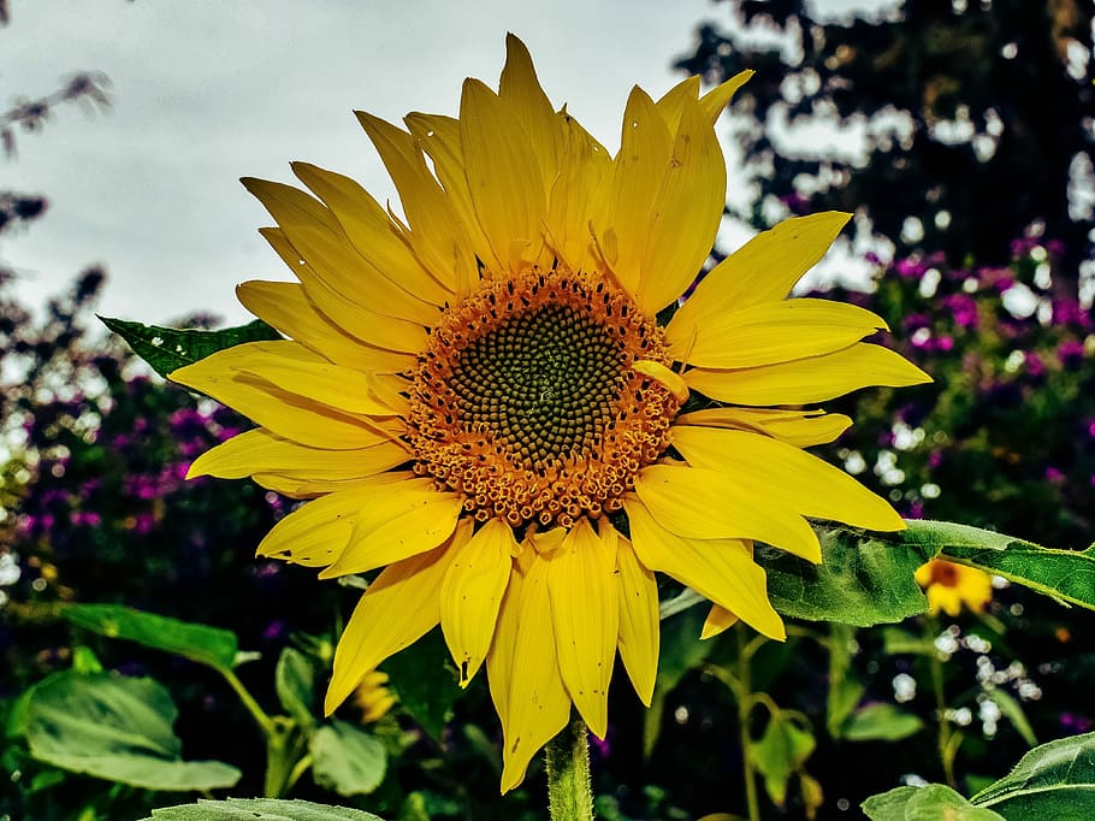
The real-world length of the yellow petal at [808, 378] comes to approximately 0.071 m.
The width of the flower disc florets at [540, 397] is 0.084 m.
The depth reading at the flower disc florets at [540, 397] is 0.514 m.
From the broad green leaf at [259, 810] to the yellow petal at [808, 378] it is 0.200 m.
